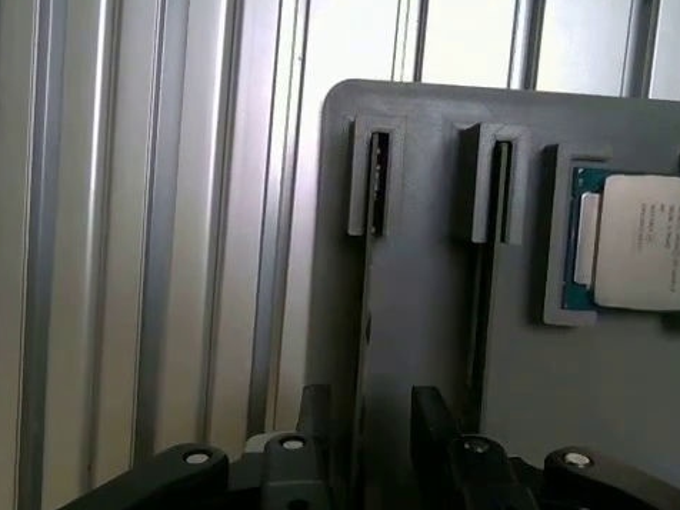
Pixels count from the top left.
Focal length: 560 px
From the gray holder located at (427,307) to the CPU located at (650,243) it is 72 millimetres.
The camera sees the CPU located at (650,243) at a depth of 176 millimetres.
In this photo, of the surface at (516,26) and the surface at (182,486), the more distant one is the surface at (516,26).
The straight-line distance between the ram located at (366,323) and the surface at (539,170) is 76 millimetres.
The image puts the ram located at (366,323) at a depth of 182 millimetres.
